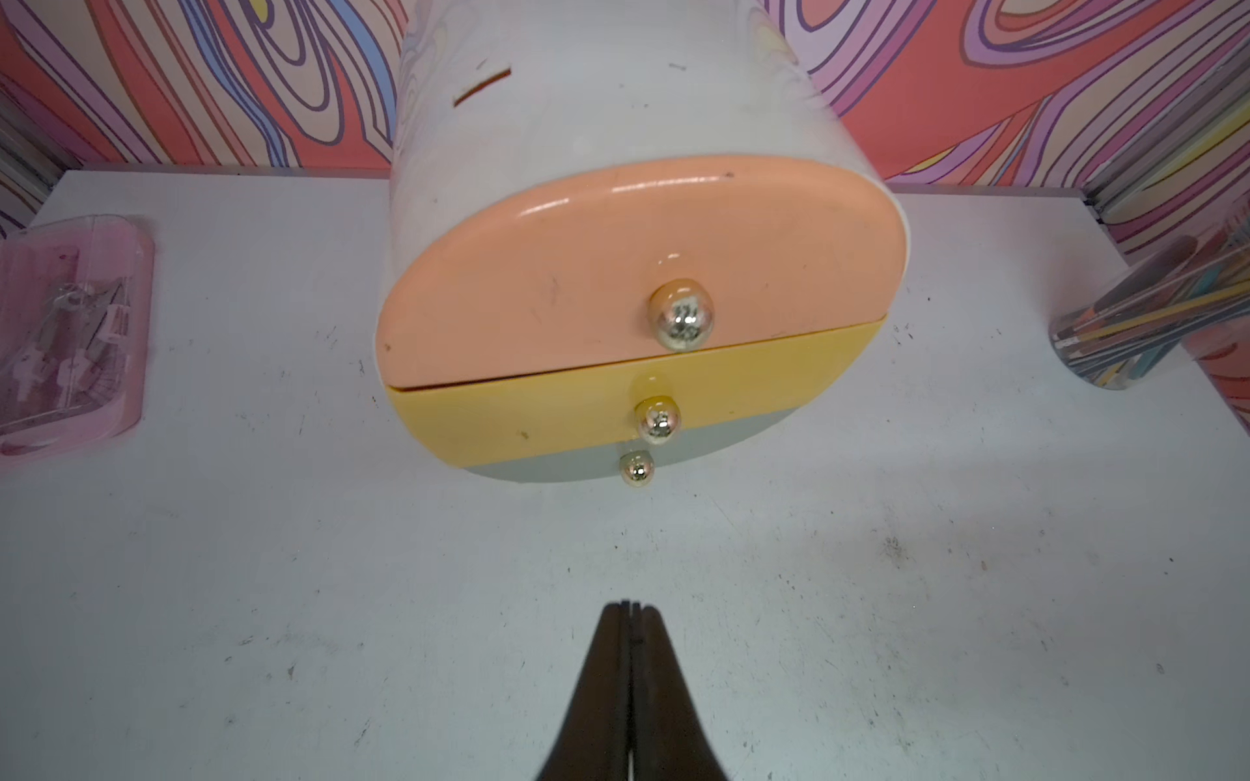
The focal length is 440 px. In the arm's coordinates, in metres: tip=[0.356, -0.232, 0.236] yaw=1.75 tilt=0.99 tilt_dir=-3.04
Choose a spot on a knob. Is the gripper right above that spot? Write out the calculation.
Knob: at (679, 307)
Going straight down, the gripper lands at: (591, 640)
Offset right in the picture ≈ 0.016 m
Offset up in the picture ≈ 0.083 m
Picture right, in the arm's axes = (cos(yaw), sin(yaw)) = (cos(1.75), sin(1.75)) = (-0.178, 0.984)
Picture up, in the arm's axes = (-sin(yaw), cos(yaw)) = (-0.984, -0.178)
Move = offset right * picture right + offset up * picture up = 0.016 * (-0.178, 0.984) + 0.083 * (-0.984, -0.178) = (-0.085, 0.001) m
Target = tip + move = (0.356, -0.232) + (-0.085, 0.001) = (0.271, -0.231) m
Distance to move = sqrt((-0.085)^2 + 0.001^2) = 0.085 m
Lined up (within 0.02 m)? 0.085 >= 0.02, so no
